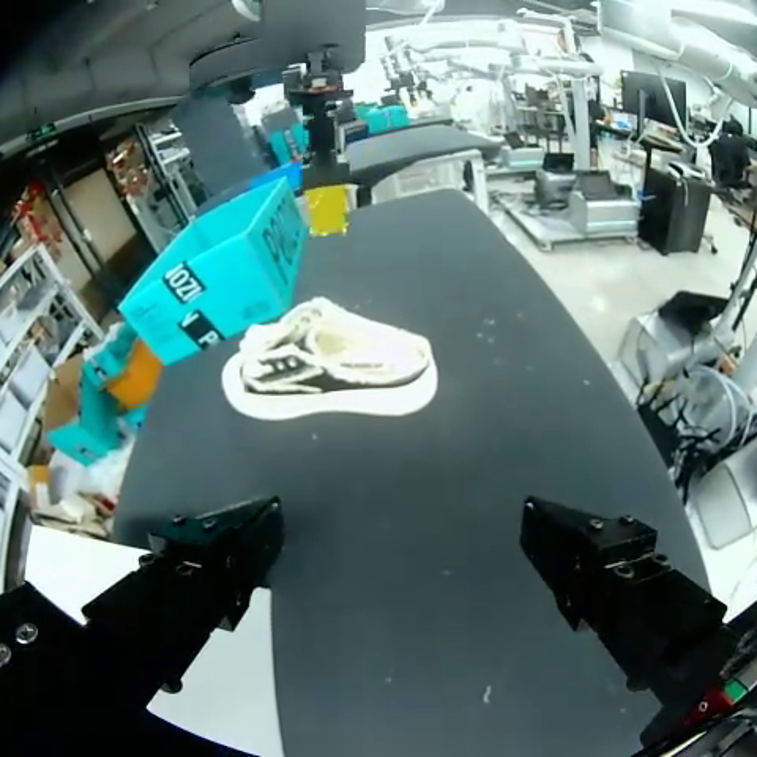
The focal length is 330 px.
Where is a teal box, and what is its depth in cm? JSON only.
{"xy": [224, 276], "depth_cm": 43.3}
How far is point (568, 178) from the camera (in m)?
1.817
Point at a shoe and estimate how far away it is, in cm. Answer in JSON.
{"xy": [325, 358], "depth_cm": 29.4}
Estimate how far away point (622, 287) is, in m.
1.427
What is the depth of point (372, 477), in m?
0.301
